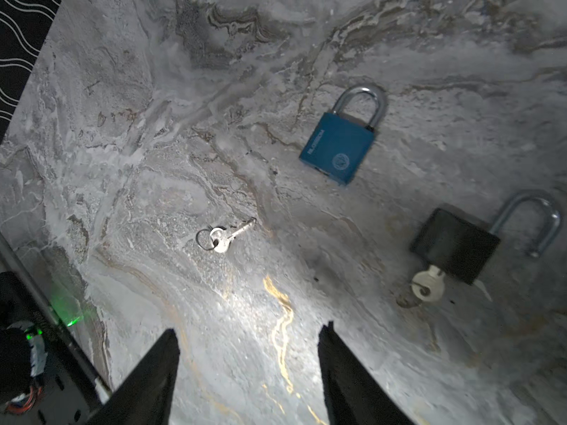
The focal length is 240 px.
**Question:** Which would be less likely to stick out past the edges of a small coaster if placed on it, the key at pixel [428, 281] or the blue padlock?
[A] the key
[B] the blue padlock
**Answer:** [A]

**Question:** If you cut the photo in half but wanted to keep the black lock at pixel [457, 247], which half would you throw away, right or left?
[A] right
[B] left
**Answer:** [B]

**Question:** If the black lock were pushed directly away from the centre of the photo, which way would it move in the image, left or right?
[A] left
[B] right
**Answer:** [B]

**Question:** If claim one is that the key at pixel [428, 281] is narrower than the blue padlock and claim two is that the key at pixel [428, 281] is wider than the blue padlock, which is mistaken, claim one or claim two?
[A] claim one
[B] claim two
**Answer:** [B]

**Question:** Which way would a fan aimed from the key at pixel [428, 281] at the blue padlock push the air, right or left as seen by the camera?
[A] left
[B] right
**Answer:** [A]

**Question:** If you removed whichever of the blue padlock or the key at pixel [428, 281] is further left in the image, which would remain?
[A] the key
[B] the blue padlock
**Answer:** [A]

